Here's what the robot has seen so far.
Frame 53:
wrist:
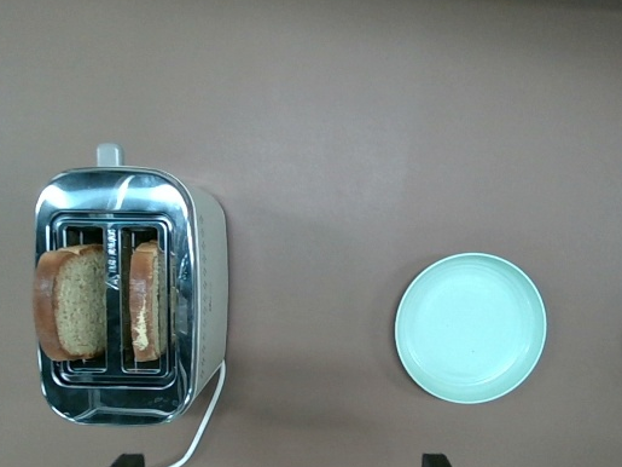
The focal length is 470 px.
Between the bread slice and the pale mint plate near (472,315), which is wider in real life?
pale mint plate

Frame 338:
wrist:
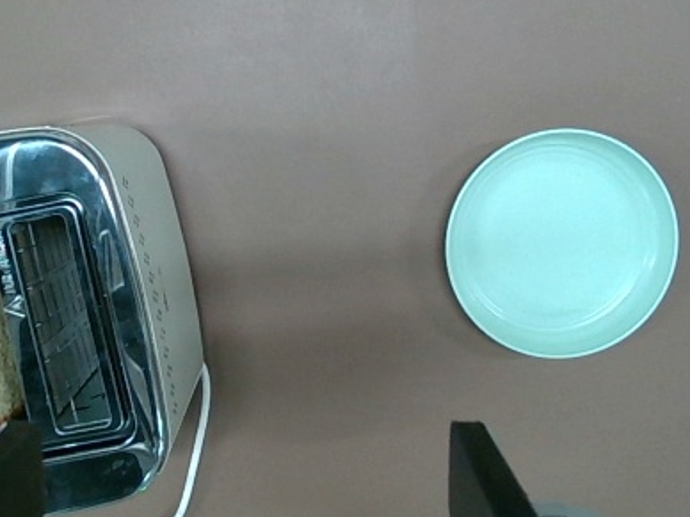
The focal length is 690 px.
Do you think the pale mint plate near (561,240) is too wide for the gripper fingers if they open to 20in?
No

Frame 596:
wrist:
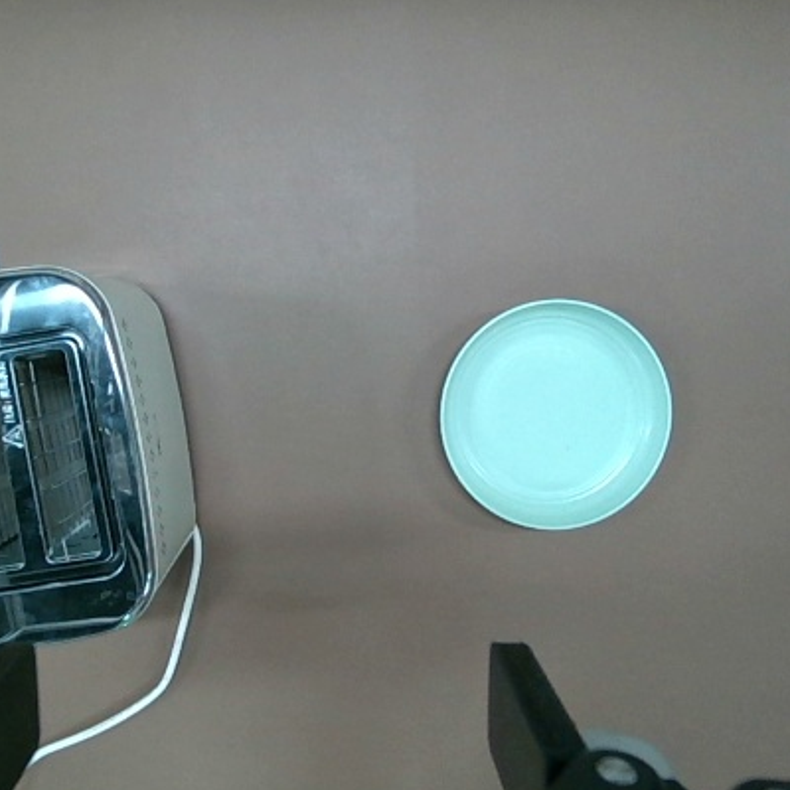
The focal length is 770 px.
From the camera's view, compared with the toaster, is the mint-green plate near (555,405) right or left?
right

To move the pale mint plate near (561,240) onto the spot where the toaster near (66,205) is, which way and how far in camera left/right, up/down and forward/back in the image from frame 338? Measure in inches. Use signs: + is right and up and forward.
[-14.7, 1.6, -7.0]

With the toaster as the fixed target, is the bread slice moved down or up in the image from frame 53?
up

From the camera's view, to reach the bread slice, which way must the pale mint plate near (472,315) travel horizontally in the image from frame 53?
left

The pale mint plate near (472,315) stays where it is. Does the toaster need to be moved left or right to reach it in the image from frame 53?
right

